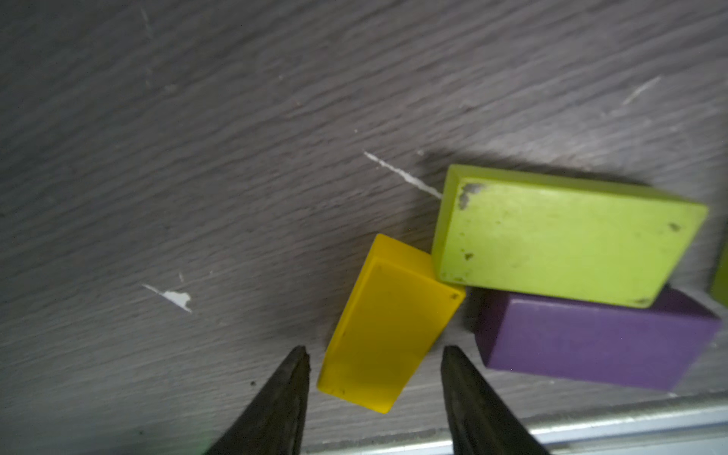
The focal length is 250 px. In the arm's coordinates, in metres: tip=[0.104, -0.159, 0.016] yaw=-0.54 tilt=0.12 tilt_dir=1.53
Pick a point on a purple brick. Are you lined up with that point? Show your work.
Purple brick: pixel (594, 342)
Spot straight below the gripper: (371, 362)
Error right in the picture ≈ 0.068 m
Error up in the picture ≈ 0.020 m
Picture right, in the arm's axes = (cos(yaw), sin(yaw)) = (cos(-0.54), sin(-0.54)) = (0.858, -0.514)
Picture up, in the arm's axes = (-sin(yaw), cos(yaw)) = (0.514, 0.858)
Move = error right × picture right + error up × picture up = 0.068 × (0.858, -0.514) + 0.020 × (0.514, 0.858) = (0.069, -0.018) m
New position = tip + move = (0.104, -0.159) + (0.069, -0.018) = (0.173, -0.177) m
Length of the move = √(0.069² + (-0.018)²) = 0.071 m
Lined up (within 0.02 m)? 0.071 ≥ 0.02, so no
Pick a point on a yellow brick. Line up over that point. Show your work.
Yellow brick: pixel (384, 327)
Spot straight below the gripper: (371, 362)
Error right in the picture ≈ 0.005 m
Error up in the picture ≈ 0.021 m
Picture right, in the arm's axes = (cos(yaw), sin(yaw)) = (cos(-0.54), sin(-0.54)) = (0.858, -0.514)
Picture up, in the arm's axes = (-sin(yaw), cos(yaw)) = (0.514, 0.858)
Move = error right × picture right + error up × picture up = 0.005 × (0.858, -0.514) + 0.021 × (0.514, 0.858) = (0.015, 0.015) m
New position = tip + move = (0.104, -0.159) + (0.015, 0.015) = (0.119, -0.144) m
Length of the move = √(0.015² + 0.015²) = 0.021 m
Lined up already (within 0.02 m)? 0.021 ≥ 0.02, so no
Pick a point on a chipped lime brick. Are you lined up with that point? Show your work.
Chipped lime brick: pixel (559, 236)
Spot straight below the gripper: (371, 362)
Error right in the picture ≈ 0.049 m
Error up in the picture ≈ 0.054 m
Picture right, in the arm's axes = (cos(yaw), sin(yaw)) = (cos(-0.54), sin(-0.54)) = (0.858, -0.514)
Picture up, in the arm's axes = (-sin(yaw), cos(yaw)) = (0.514, 0.858)
Move = error right × picture right + error up × picture up = 0.049 × (0.858, -0.514) + 0.054 × (0.514, 0.858) = (0.070, 0.021) m
New position = tip + move = (0.104, -0.159) + (0.070, 0.021) = (0.174, -0.138) m
Length of the move = √(0.070² + 0.021²) = 0.073 m
Lined up (within 0.02 m)? 0.073 ≥ 0.02, so no
